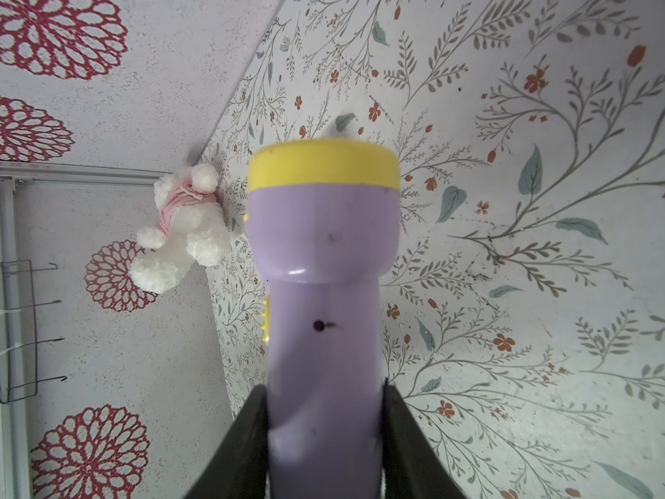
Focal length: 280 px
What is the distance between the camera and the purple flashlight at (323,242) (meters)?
Maybe 0.075 m.

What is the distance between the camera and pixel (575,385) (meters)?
Maybe 0.200 m.

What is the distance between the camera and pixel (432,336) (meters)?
Maybe 0.275 m.

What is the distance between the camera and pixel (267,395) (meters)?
Maybe 0.087 m.

